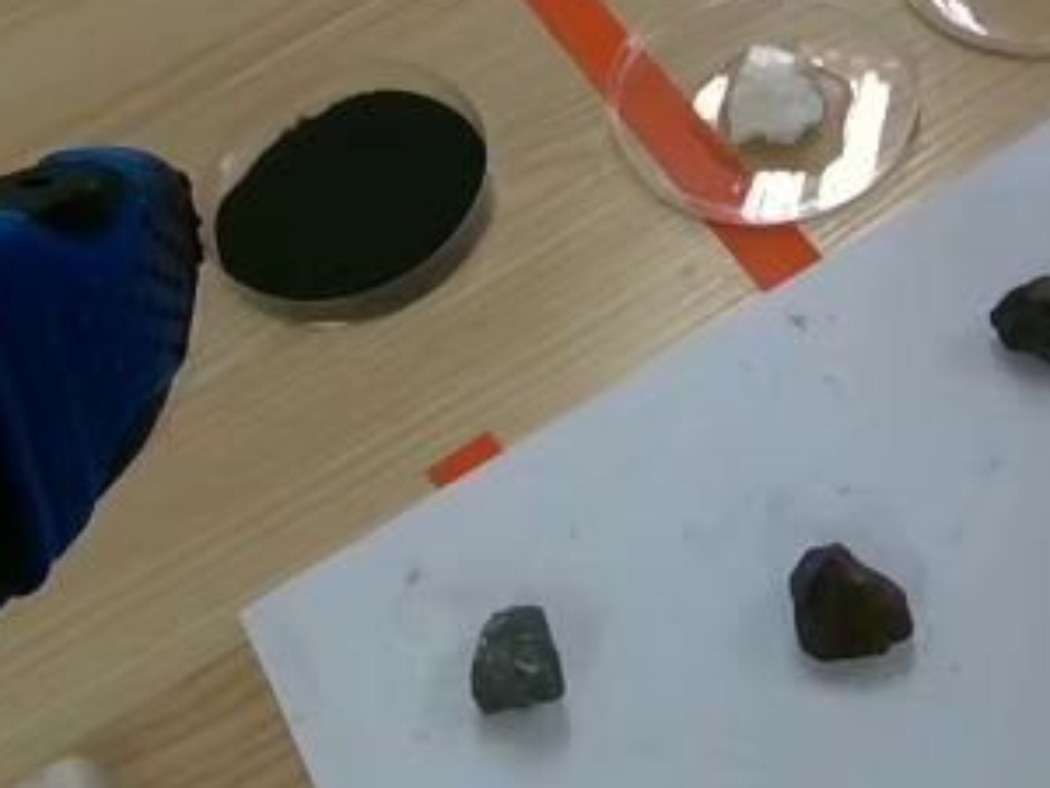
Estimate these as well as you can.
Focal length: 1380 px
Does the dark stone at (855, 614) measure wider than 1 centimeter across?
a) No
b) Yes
b)
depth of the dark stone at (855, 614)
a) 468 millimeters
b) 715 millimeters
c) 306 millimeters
c)
